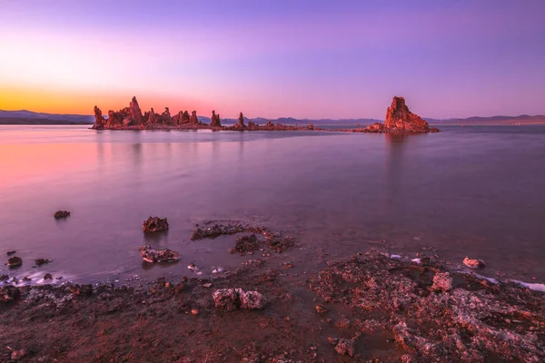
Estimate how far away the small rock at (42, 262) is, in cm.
609.4
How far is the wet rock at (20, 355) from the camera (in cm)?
353.1
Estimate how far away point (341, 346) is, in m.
3.648
